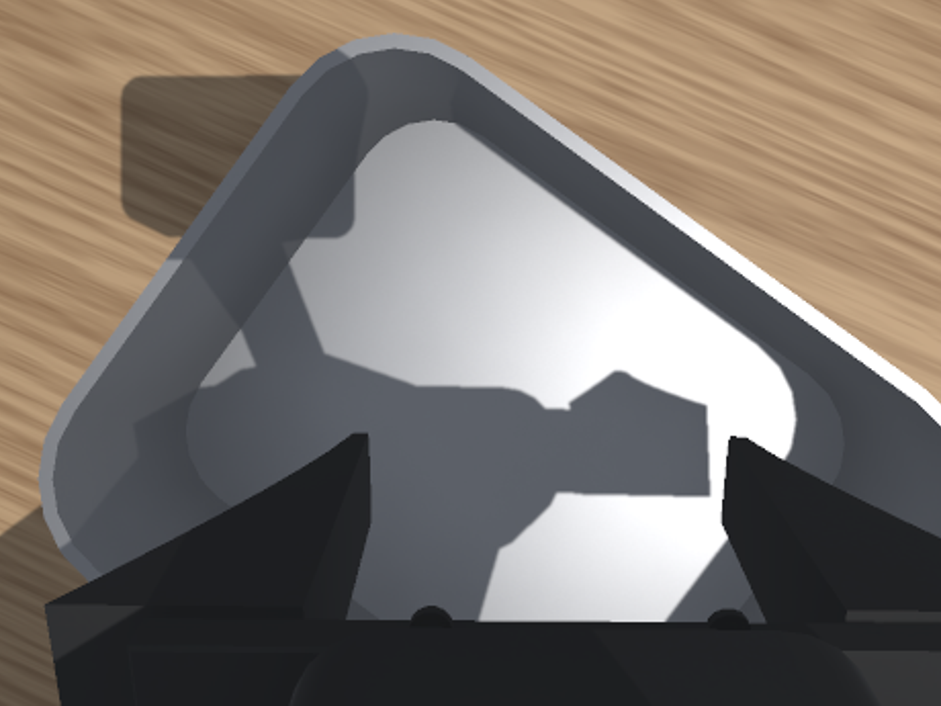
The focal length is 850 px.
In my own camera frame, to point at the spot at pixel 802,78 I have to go up.
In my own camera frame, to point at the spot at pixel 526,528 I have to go down.
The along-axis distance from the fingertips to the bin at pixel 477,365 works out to 6.4 cm.
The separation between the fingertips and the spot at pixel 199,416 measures 10.9 cm.
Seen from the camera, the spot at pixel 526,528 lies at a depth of 22.1 cm.
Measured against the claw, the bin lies left.
